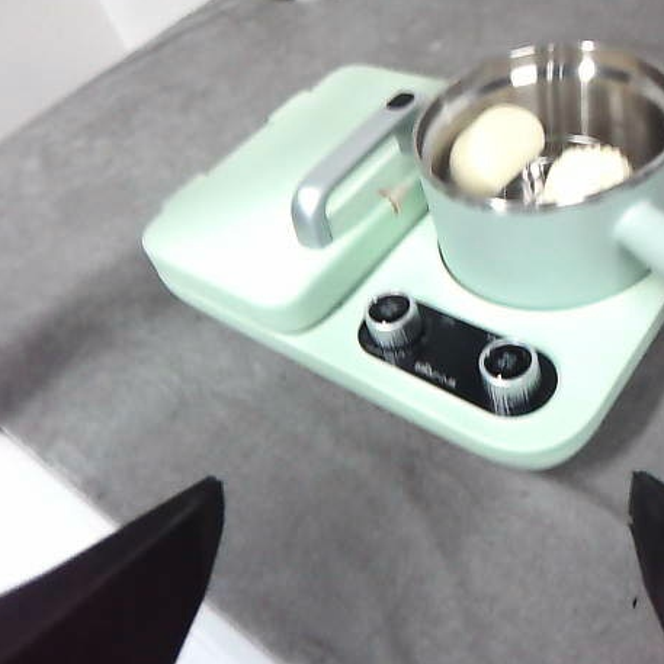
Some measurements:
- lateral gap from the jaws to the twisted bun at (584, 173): right: 0.090 m
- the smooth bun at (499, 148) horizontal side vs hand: right
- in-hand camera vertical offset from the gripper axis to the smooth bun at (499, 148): up: 0.035 m
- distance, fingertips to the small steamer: 0.255 m
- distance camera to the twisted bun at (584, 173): 0.371 m
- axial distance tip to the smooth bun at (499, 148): 0.320 m
